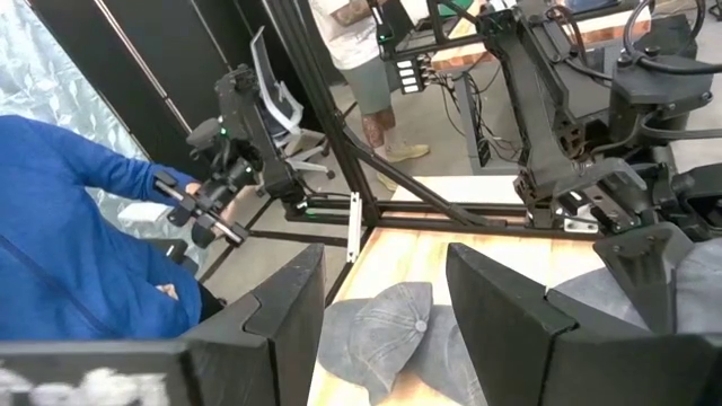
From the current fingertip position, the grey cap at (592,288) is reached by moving 0.190 m right, 0.127 m down and 0.171 m forward.
